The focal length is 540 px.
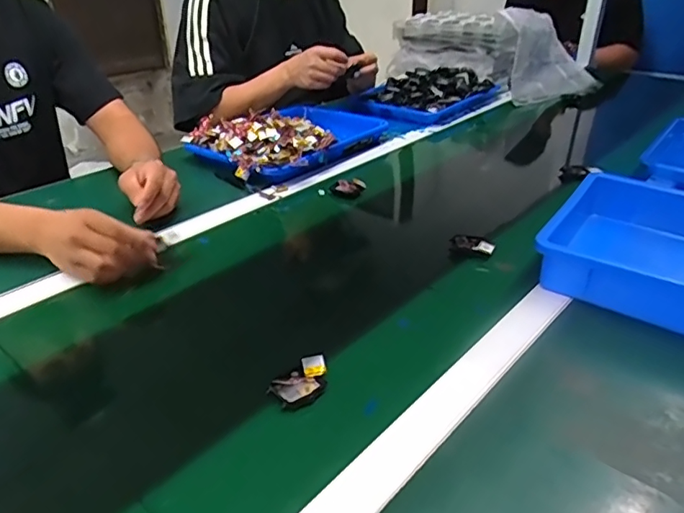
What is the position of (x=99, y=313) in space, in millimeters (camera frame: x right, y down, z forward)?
(-289, 68, 648)

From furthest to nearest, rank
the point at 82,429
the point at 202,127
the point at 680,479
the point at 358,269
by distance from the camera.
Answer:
the point at 358,269 > the point at 82,429 > the point at 202,127 > the point at 680,479

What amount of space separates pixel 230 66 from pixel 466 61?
609 millimetres

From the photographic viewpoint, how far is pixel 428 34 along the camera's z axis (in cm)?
141.4

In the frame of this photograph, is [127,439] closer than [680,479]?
No

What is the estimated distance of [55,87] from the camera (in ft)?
3.160

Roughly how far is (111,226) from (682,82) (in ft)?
5.985

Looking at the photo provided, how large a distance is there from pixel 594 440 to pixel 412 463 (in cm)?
25.1

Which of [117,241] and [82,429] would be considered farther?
[82,429]

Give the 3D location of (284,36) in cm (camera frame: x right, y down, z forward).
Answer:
(-13.2, -50.7, 125.1)

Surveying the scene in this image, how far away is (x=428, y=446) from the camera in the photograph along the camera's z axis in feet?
2.079

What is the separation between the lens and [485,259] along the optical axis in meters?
0.677

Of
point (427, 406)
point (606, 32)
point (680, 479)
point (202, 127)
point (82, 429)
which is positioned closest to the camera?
point (680, 479)

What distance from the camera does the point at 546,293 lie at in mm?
615

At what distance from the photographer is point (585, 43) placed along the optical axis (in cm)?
159.9

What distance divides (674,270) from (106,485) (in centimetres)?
110.8

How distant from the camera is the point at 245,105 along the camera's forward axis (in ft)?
3.706

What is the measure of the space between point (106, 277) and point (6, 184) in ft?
1.498

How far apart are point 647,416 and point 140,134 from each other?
0.838 meters

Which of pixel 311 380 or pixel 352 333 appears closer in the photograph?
pixel 311 380

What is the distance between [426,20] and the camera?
1407mm

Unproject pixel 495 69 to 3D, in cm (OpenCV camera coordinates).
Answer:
(37.7, -45.9, 133.2)

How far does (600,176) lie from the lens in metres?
0.729
